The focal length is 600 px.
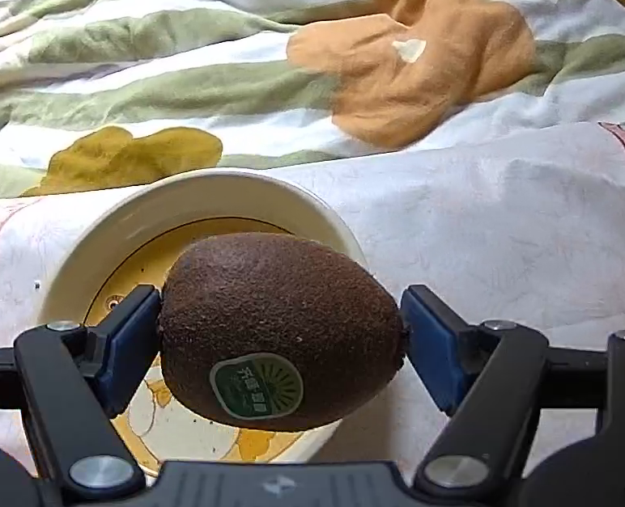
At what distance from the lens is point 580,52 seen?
1.899ft

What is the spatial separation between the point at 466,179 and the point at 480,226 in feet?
0.112

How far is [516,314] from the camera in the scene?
0.301 meters

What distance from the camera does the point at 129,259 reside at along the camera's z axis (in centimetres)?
36.7

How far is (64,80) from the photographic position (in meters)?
0.798

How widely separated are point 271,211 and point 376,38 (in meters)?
0.393

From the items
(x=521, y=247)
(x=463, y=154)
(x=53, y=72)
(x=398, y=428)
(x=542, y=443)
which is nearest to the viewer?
(x=542, y=443)

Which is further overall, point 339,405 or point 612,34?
point 612,34

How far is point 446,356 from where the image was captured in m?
0.108

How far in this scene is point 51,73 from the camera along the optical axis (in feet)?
2.625

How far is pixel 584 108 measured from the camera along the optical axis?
1.786ft

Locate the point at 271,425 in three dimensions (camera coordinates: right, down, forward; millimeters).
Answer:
(-8, 38, 129)

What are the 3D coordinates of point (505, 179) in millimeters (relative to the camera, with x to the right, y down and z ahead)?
(113, -41, 340)

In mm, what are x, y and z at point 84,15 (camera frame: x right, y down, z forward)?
(-349, -357, 824)

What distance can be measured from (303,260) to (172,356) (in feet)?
0.113

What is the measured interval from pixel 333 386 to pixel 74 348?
5.2cm

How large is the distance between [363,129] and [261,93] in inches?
5.14

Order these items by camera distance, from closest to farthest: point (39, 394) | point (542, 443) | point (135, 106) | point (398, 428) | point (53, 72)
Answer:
1. point (39, 394)
2. point (542, 443)
3. point (398, 428)
4. point (135, 106)
5. point (53, 72)

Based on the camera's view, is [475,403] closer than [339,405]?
Yes

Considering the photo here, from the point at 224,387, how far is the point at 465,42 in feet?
1.907

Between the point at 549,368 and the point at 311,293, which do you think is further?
the point at 311,293

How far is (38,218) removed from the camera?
424 millimetres

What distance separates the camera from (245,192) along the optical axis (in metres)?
0.349
